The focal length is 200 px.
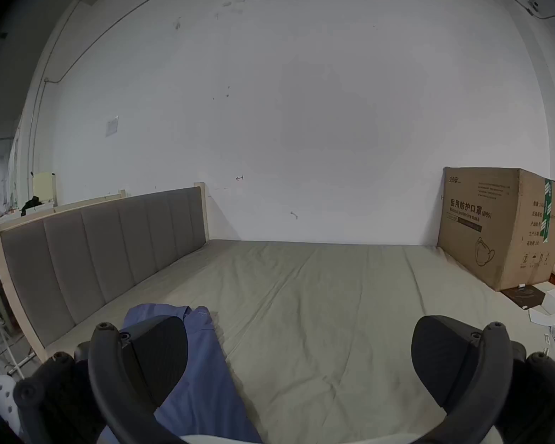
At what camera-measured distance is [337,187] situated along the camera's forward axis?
109.6 centimetres

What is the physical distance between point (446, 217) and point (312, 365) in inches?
44.63

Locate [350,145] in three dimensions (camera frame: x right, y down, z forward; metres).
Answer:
(0.399, -0.430, 1.028)

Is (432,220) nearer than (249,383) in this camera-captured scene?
No

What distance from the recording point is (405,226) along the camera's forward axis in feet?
3.440

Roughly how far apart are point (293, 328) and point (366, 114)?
3.654 feet

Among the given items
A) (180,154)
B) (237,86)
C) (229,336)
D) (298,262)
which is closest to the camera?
(229,336)

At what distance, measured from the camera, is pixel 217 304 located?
2.000 feet

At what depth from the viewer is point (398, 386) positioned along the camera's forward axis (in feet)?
0.849

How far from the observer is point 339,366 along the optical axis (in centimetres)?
34.9

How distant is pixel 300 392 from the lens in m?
0.294

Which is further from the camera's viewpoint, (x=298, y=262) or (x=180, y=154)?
(x=180, y=154)

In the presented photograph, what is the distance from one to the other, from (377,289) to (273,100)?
44.13 inches

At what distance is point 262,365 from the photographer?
372 mm

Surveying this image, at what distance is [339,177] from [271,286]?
0.712 metres

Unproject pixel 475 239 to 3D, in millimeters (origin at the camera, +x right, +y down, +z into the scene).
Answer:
(920, 80, 629)

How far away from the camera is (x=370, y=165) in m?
1.027

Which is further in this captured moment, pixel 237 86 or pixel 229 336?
pixel 237 86

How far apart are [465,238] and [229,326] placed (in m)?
1.116

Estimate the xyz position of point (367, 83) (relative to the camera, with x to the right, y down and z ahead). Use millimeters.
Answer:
(500, -816, 912)

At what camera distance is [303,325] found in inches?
19.62

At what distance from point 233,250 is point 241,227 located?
0.222m

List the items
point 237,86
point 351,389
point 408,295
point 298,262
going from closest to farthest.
point 351,389 → point 408,295 → point 298,262 → point 237,86
